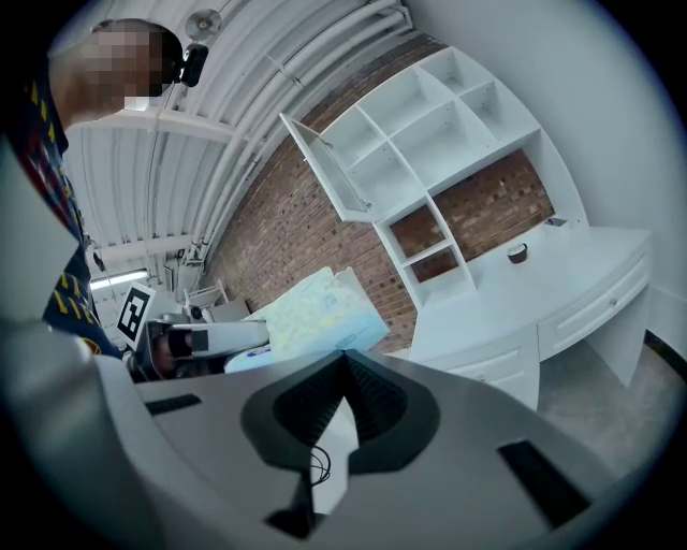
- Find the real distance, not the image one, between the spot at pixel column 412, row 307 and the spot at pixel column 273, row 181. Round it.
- 1.7 m.
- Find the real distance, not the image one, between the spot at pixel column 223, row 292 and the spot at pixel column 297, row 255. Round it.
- 1.9 m.
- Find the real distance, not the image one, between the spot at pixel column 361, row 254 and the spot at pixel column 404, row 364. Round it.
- 1.1 m.
